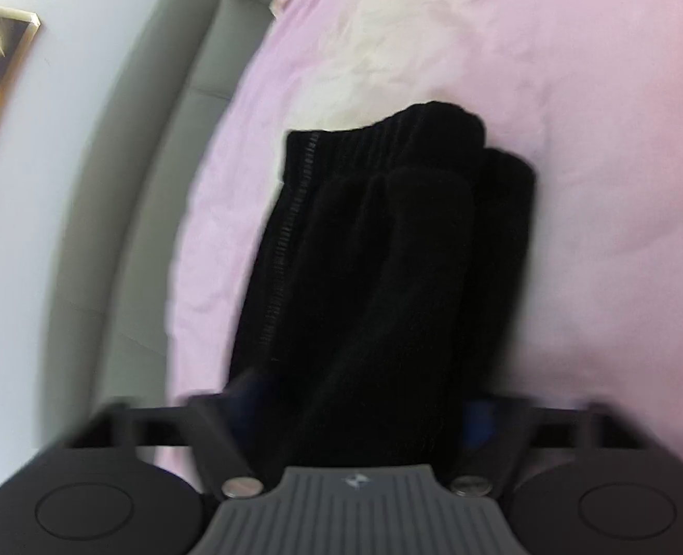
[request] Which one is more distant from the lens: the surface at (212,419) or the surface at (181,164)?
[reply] surface at (181,164)
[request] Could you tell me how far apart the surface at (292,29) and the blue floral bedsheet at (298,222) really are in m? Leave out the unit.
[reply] blue floral bedsheet not found
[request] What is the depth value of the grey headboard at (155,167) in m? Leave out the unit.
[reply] 0.817
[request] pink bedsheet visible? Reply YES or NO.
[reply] YES
